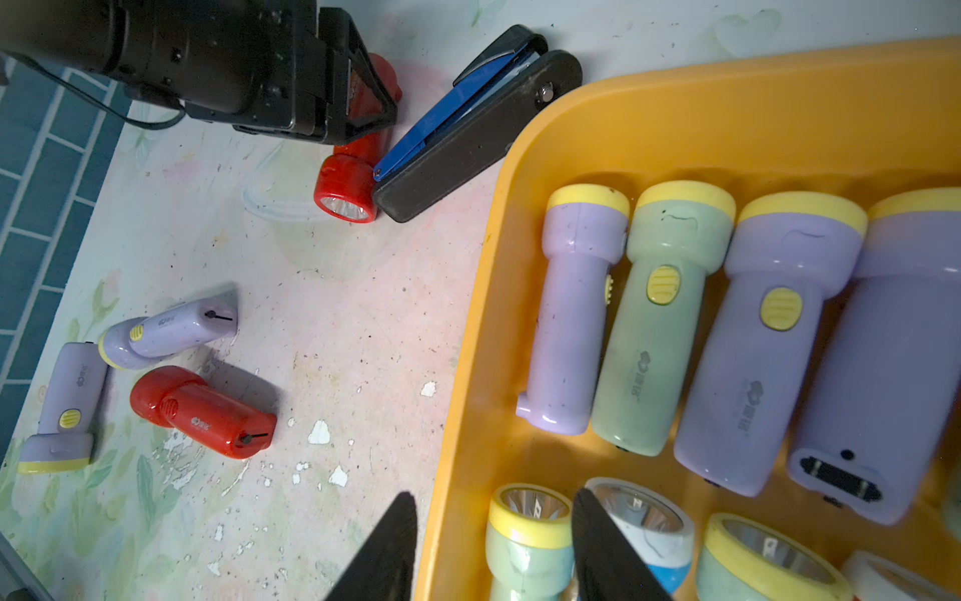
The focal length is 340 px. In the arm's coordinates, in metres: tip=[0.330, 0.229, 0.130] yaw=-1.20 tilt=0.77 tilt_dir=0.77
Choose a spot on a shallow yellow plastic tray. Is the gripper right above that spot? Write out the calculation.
Shallow yellow plastic tray: pixel (839, 121)
Where the gripper would land: (555, 449)
Gap right in the image ≈ 0.129 m
Gap up in the image ≈ 0.131 m
Image right, in the arm's axes = (cos(yaw), sin(yaw)) = (cos(-1.20), sin(-1.20)) = (0.362, -0.932)
Image up, in the arm's axes = (-sin(yaw), cos(yaw)) = (0.932, 0.362)
Move = gap right × image right + gap up × image up = 0.129 × (0.362, -0.932) + 0.131 × (0.932, 0.362) = (0.169, -0.073) m
Target = tip + move = (0.330, 0.229) + (0.169, -0.073) = (0.499, 0.156) m
Length of the move = √(0.169² + (-0.073)²) = 0.184 m
Lined up (within 0.02 m)? 0.184 ≥ 0.02, so no
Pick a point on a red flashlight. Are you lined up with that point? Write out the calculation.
Red flashlight: pixel (171, 397)
Where the gripper would land: (555, 449)
Gap right in the image ≈ -0.306 m
Gap up in the image ≈ 0.026 m
Image right, in the arm's axes = (cos(yaw), sin(yaw)) = (cos(-1.20), sin(-1.20)) = (0.362, -0.932)
Image up, in the arm's axes = (-sin(yaw), cos(yaw)) = (0.932, 0.362)
Move = gap right × image right + gap up × image up = -0.306 × (0.362, -0.932) + 0.026 × (0.932, 0.362) = (-0.087, 0.295) m
Target = tip + move = (0.330, 0.229) + (-0.087, 0.295) = (0.243, 0.524) m
Length of the move = √((-0.087)² + 0.295²) = 0.308 m
Lined up (within 0.02 m)? 0.308 ≥ 0.02, so no
